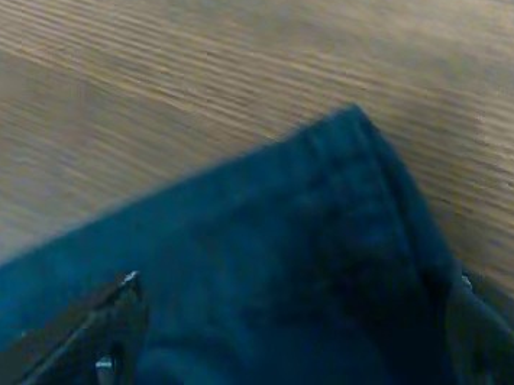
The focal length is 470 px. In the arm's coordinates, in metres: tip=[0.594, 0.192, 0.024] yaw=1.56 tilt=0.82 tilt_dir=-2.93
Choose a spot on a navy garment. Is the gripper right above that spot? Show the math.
Navy garment: at (288, 254)
Spot straight below the gripper: (320, 298)
Offset right in the picture ≈ -0.008 m
Offset up in the picture ≈ 0.012 m
Picture right, in the arm's axes = (cos(yaw), sin(yaw)) = (cos(1.56), sin(1.56)) = (0.011, 1.000)
Picture up, in the arm's axes = (-sin(yaw), cos(yaw)) = (-1.000, 0.011)
Move = offset right × picture right + offset up × picture up = -0.008 × (0.011, 1.000) + 0.012 × (-1.000, 0.011) = (-0.012, -0.008) m
Goal = tip + move = (0.594, 0.192) + (-0.012, -0.008) = (0.582, 0.184) m
Distance to move = √((-0.012)² + (-0.008)²) = 0.014 m
Lined up (within 0.02 m)? 0.014 < 0.02, so yes
